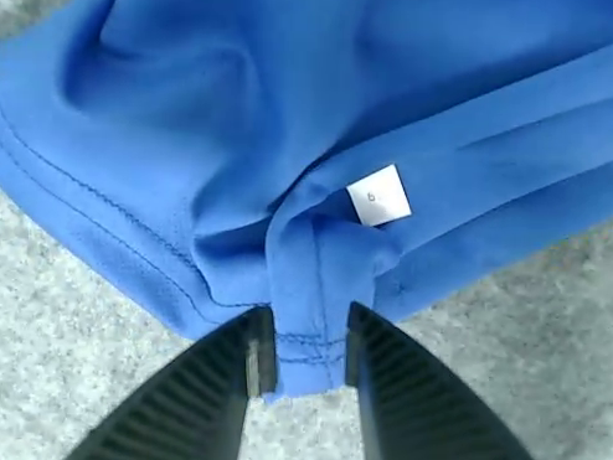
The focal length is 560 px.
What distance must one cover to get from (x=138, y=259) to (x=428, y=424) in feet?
0.283

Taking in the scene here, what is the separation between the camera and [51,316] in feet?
0.577

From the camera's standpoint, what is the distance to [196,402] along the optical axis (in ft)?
0.326

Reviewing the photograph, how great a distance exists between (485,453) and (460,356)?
4.23 inches

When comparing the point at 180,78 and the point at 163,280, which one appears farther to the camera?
the point at 163,280

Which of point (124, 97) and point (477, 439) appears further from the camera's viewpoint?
point (124, 97)

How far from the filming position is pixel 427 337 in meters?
0.185

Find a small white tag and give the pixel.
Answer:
(379, 194)

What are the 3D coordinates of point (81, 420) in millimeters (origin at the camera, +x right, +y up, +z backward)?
(-78, -66, -195)

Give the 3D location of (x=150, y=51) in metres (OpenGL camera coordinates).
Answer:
(-0.034, 0.039, -0.123)

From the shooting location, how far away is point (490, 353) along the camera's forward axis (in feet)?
0.620

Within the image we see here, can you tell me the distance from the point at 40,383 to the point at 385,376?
13.3 centimetres

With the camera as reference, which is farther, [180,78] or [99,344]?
[99,344]

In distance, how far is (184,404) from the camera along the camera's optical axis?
0.098 m

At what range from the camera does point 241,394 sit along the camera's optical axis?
0.112 m

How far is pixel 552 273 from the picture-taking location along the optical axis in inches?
6.92

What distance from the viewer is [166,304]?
0.494 feet
